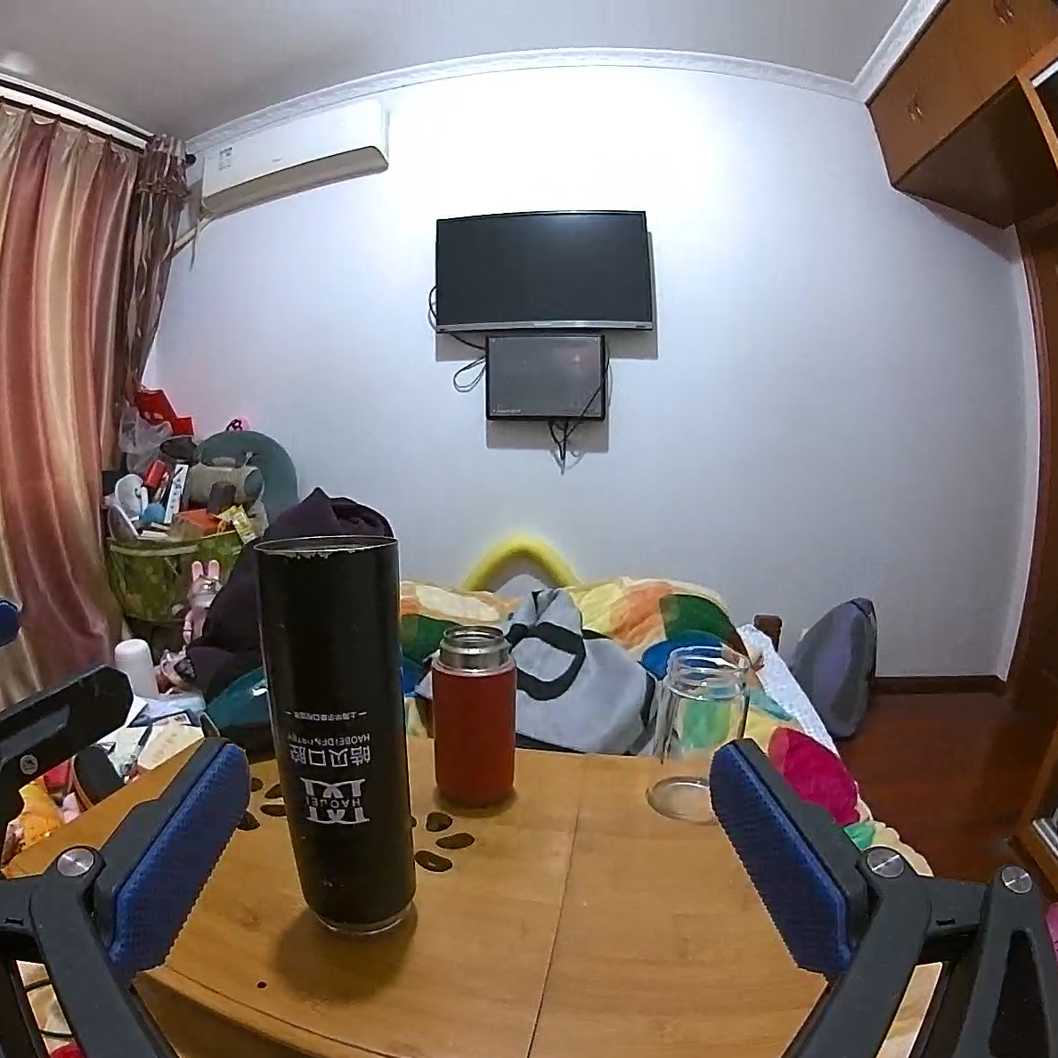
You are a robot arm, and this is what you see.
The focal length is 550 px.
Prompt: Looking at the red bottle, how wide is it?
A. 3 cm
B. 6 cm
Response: B. 6 cm

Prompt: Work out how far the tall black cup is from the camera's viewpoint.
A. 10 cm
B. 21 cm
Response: B. 21 cm

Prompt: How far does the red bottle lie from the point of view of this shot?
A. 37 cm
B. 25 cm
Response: A. 37 cm

